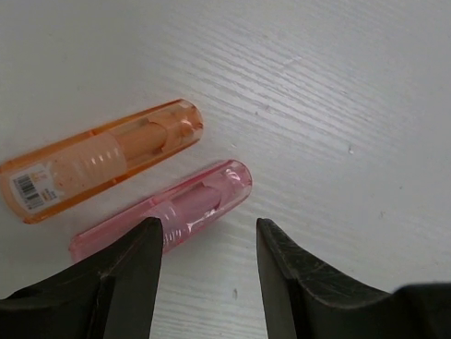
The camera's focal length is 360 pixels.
Turned upside down, would this picture show the orange tube on the gripper's right? -> yes
In the camera view, which side of the orange tube, left or right, faces toward the gripper? -> right
